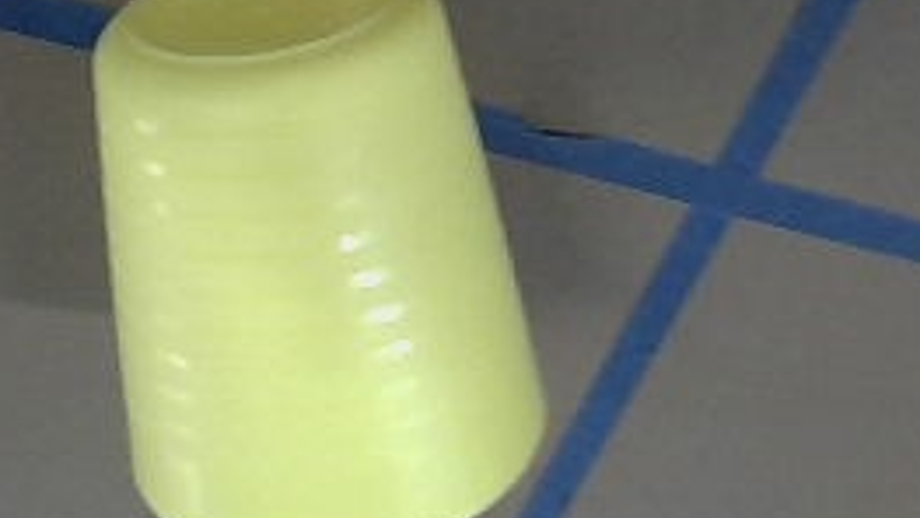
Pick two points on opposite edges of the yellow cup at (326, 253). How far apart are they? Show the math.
Physical size ≈ 6.4 cm
Edge pixels: (113, 281), (502, 231)
Size in pixels = sqrt((502 - 113)^2 + (281 - 231)^2) = 392 px
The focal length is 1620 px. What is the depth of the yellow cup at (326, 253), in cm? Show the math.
Distance = focal length * physical size / size in pixels = 1620 * 6.4 / 392 = 26.4 cm
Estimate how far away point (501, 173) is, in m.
0.32
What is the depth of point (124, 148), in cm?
25.4
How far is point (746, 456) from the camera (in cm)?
36.3
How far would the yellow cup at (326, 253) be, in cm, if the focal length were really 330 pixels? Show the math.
Distance = focal length * physical size / size in pixels = 330 * 6.4 / 392 = 5.4 cm
